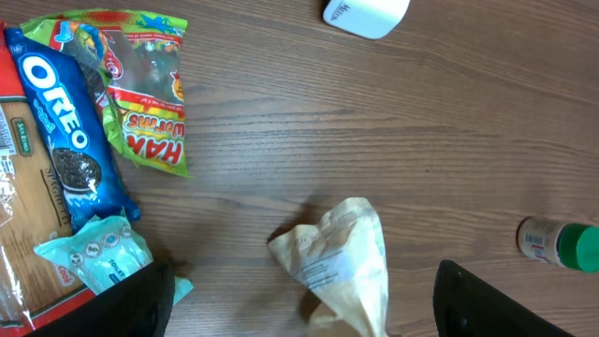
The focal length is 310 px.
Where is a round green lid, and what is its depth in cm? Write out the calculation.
Location: (578, 238)
Opposite edges: (578, 224), (578, 269)
Apparent size = 269 - 224 = 45 px
Physical size ≈ 6.4 cm
Depth = focal length * physical size / apparent size = 310 * 6.4 / 45 = 44.1 cm
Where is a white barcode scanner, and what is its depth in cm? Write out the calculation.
Location: (367, 18)
Opposite edges: (324, 19), (401, 19)
Apparent size = 401 - 324 = 77 px
Physical size ≈ 9.2 cm
Depth = focal length * physical size / apparent size = 310 * 9.2 / 77 = 37.0 cm
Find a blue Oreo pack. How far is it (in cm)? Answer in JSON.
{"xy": [63, 110], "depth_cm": 27.0}
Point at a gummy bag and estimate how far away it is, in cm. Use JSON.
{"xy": [122, 42], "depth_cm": 26.4}
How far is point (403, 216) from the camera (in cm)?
42.7
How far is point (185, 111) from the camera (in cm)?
33.6
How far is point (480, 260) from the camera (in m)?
0.47
